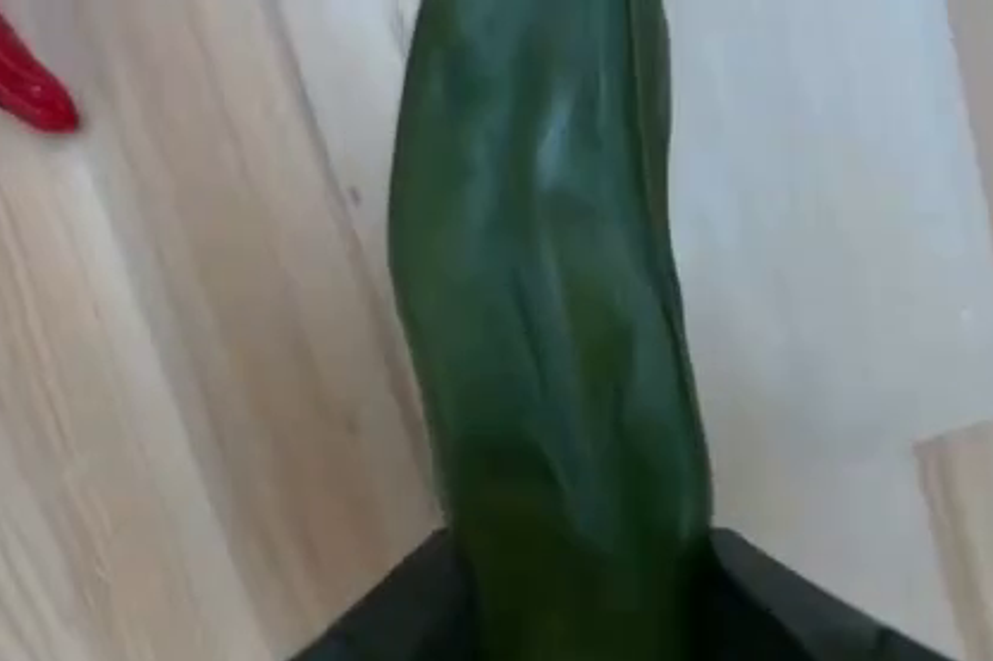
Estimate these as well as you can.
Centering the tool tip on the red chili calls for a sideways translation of 8 cm to the left.
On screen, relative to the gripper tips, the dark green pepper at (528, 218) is higher.
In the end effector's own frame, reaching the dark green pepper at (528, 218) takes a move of 1 cm to the left, 5 cm up and 0 cm back.
